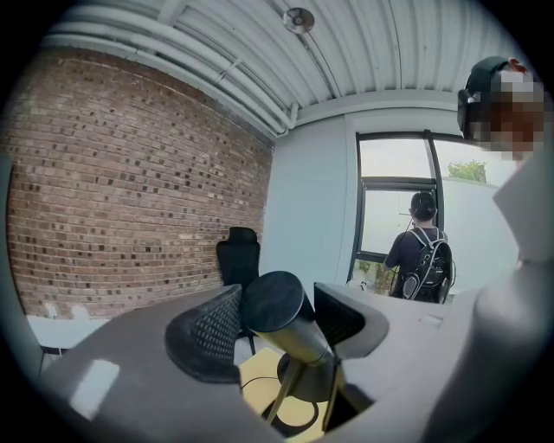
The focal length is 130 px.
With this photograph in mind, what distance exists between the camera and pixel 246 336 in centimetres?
104.0

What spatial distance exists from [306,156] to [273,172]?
20.73 inches

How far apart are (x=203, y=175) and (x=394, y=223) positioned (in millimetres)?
2036

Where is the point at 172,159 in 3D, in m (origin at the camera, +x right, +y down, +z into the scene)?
(-0.880, -0.515, 0.867)

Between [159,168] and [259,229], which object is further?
[259,229]

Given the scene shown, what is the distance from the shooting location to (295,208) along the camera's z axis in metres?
1.599

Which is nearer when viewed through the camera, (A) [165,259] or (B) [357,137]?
(A) [165,259]

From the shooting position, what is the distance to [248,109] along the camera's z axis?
1216mm

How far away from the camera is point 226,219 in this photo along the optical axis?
4.455 feet

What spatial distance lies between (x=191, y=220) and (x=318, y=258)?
4.409 ft

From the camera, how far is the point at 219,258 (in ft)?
3.654

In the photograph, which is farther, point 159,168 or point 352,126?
point 352,126

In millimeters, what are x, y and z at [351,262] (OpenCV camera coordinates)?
(848, 484, 1342)

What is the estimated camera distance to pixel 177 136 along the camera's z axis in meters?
0.857

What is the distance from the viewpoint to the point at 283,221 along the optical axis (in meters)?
1.678

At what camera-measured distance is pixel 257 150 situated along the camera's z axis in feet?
5.337

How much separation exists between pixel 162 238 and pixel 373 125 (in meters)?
2.559
